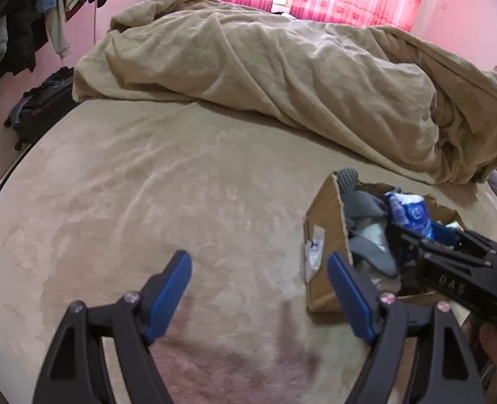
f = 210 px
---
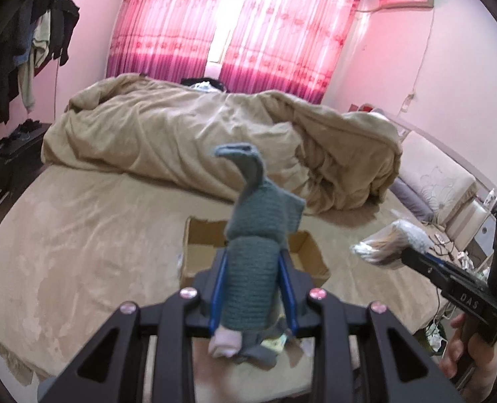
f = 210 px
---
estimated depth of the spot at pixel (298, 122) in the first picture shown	352 millimetres
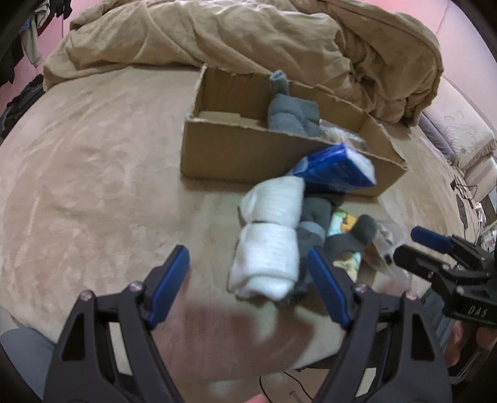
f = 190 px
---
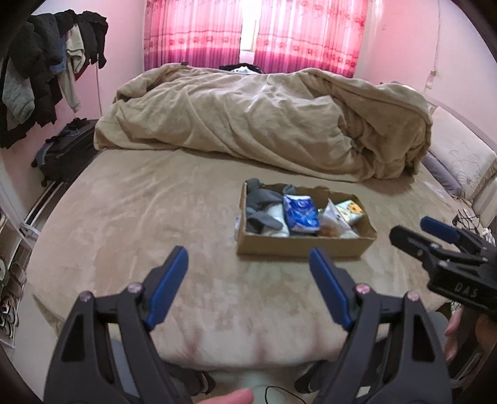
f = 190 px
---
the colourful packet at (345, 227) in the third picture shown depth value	159 millimetres
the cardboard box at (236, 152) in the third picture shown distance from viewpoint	143 millimetres
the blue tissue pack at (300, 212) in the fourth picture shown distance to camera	322 millimetres
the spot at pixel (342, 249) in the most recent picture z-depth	306 millimetres
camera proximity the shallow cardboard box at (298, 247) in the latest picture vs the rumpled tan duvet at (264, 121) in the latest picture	the shallow cardboard box
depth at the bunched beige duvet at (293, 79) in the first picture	309 millimetres
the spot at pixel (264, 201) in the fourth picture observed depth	340 millimetres
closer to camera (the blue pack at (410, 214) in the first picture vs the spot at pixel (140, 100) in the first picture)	the blue pack at (410, 214) in the first picture
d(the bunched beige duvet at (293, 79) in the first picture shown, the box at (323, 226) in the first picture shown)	258 millimetres
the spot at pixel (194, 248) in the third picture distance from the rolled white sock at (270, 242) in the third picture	62 millimetres
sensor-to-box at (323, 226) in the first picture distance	187 millimetres
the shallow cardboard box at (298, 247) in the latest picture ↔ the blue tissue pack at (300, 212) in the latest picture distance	61 millimetres
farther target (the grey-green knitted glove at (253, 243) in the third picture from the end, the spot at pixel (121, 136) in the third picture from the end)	the spot at pixel (121, 136) in the third picture from the end
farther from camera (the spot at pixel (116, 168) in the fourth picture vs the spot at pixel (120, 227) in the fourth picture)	the spot at pixel (116, 168) in the fourth picture
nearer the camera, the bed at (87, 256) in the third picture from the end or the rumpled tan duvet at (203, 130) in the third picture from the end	the bed
